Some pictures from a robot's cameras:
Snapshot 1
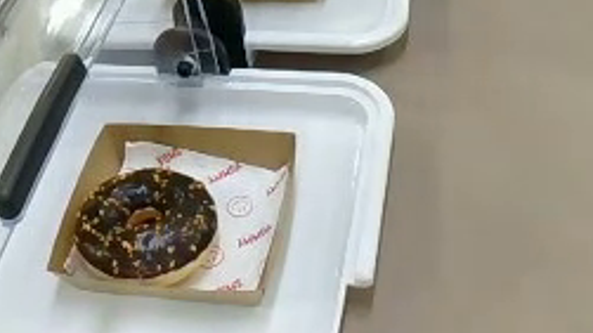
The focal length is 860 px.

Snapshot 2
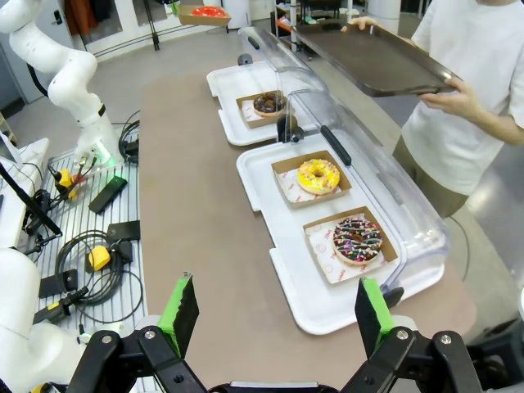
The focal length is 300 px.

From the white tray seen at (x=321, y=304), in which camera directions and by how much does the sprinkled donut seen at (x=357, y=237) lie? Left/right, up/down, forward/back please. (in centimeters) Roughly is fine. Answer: right by 7 cm, up by 11 cm, forward by 4 cm
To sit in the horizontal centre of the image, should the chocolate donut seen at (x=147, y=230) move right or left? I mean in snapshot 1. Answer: right
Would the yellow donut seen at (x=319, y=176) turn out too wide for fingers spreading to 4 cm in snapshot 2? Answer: yep
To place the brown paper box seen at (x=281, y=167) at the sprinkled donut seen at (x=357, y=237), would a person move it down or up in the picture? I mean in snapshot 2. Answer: down
